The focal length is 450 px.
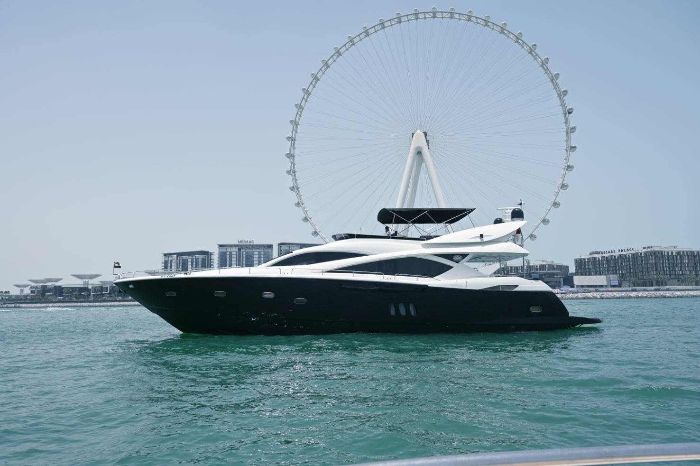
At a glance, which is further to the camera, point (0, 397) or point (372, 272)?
point (372, 272)

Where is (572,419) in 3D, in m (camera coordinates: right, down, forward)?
(3.25, 2.72, 6.62)

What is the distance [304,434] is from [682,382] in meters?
7.77

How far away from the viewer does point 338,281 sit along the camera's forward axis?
624 inches

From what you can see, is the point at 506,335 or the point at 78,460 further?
the point at 506,335

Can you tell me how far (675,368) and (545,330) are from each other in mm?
7369

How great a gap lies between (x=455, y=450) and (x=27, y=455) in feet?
18.1

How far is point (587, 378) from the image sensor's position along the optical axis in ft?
30.3

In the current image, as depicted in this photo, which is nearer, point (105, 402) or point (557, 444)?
point (557, 444)

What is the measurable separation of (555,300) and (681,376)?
26.9ft

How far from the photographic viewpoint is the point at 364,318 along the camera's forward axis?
53.2 feet

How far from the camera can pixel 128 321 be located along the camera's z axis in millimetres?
36000

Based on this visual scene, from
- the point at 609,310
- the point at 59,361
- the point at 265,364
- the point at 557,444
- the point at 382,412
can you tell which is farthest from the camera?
the point at 609,310

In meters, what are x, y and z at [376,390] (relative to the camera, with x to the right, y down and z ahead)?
(0.49, 2.95, 8.51)

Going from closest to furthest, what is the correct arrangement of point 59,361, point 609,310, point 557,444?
point 557,444, point 59,361, point 609,310

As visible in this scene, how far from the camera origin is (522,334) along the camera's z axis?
17047 mm

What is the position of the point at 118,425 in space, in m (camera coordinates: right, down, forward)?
(-3.55, 2.96, 6.98)

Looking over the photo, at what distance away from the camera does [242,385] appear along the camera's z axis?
927 cm

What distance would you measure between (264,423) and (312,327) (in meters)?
9.21

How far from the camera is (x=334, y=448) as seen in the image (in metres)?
5.75

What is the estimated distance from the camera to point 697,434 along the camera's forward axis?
19.6 feet

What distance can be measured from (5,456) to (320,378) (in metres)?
5.36

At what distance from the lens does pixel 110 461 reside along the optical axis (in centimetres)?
558
